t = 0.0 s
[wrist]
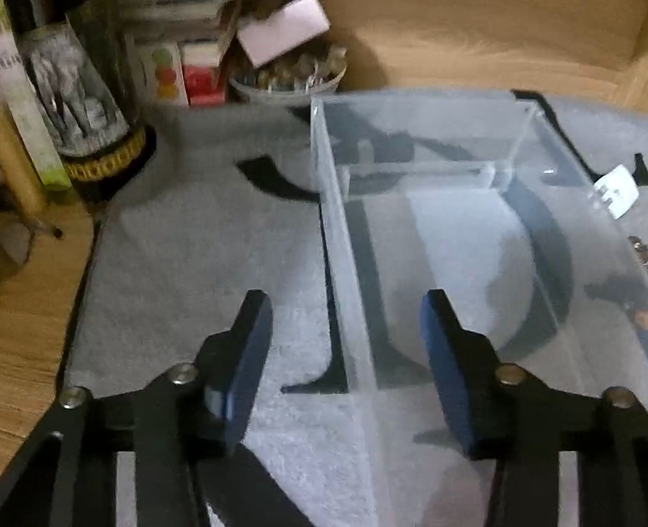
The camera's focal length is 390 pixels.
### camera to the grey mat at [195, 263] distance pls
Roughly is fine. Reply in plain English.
Looks like 24 cm.

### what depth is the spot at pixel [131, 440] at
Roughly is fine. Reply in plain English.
About 7 cm.

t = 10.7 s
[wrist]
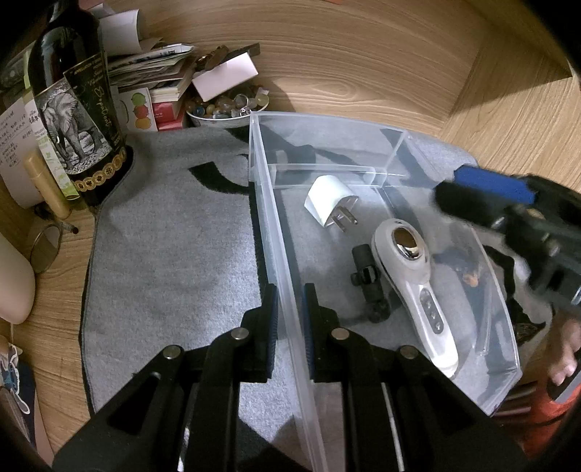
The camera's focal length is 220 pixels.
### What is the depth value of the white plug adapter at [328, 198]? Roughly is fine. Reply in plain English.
I'd say 18 cm.

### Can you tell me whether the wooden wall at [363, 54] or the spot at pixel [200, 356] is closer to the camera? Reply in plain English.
It's the spot at pixel [200, 356].

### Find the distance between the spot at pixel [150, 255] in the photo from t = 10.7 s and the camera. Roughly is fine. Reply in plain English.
It's about 16 cm away.

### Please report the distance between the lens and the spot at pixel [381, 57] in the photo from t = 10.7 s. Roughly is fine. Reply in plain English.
Roughly 26 cm from the viewpoint.

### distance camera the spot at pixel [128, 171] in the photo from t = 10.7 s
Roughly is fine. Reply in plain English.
About 16 cm.

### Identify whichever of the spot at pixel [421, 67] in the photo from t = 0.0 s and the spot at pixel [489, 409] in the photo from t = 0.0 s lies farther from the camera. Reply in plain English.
It's the spot at pixel [421, 67] in the photo from t = 0.0 s.

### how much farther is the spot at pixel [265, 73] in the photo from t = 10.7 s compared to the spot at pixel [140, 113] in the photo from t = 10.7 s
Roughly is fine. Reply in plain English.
About 9 cm.

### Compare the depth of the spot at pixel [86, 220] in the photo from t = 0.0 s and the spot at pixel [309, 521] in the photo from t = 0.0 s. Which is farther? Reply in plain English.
That's the spot at pixel [86, 220] in the photo from t = 0.0 s.

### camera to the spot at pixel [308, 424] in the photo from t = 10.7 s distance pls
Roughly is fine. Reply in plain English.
It's roughly 7 cm from the lens.

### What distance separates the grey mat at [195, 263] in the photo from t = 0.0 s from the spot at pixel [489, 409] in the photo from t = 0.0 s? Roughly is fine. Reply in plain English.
Best guess: 20 cm.

